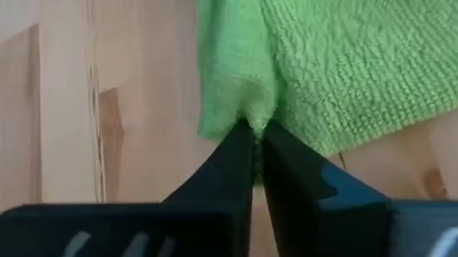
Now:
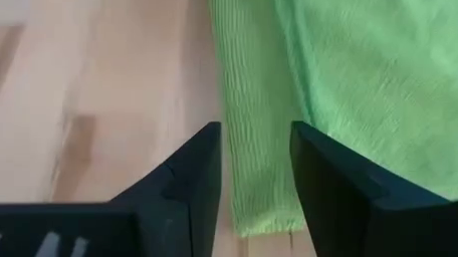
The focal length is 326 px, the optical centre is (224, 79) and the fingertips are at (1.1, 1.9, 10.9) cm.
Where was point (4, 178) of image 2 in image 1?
[66, 166]
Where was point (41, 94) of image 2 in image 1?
[69, 82]
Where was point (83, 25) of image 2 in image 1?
[82, 2]
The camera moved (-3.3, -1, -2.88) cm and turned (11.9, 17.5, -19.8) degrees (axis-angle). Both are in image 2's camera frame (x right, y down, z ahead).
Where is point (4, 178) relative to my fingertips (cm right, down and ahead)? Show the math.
Match in image 1: (66, 166)
Lens distortion: small
Without the rotation = (66, 166) rotated by (-11.9, -17.5, 19.8) degrees = (-146, 175)
Parallax in x = -146 − 4 = -150 px
Pixels from centre = -146 − 224 = -370 px
Depth = (focal length × move right − pixels from centre × move ahead) / parallax = (326 × (-3.3) − (-370) × (-2.88)) / (-150) = (-1075.8 − 1065.6) / (-150) = -2141.4 / (-150) = 14.3 cm
Right of the camera ≈ -9.8 cm
Down from the camera ≈ 4.4 cm
From the fingertips = (right, down, depth) − fingertips = (-9.8, 4.4, 14.3) − (1.1, 1.9, 10.9) = (-10.9, 2.5, 3.4) cm
Between the fingers? no
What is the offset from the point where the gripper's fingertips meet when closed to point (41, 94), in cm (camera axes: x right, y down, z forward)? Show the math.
Match in image 1: (69, 82)
Lens distortion: small
Without the rotation = (69, 82) rotated by (-11.9, -17.5, 19.8) degrees = (-81, 72)
Parallax in x = -81 − 41 = -122 px
Pixels from centre = -81 − 224 = -305 px
Depth = (focal length × move right − pixels from centre × move ahead) / parallax = (326 × (-3.3) − (-305) × (-2.88)) / (-122) = (-1075.8 − 878.4) / (-122) = -1954.2 / (-122) = 16.0 cm
Right of the camera = (x − centre x) × depth / focal length = (41 − 224) × 16.0 / 326 = -9.0 cm
Down from the camera = (y − centre y) × depth / focal length = (94 − 79) × 16.0 / 326 = 0.7 cm
From the fingertips = (right, down, depth) − fingertips = (-9.0, 0.7, 16.0) − (1.1, 1.9, 10.9) = (-10.1, -1.2, 5.1) cm
Between the fingers? no
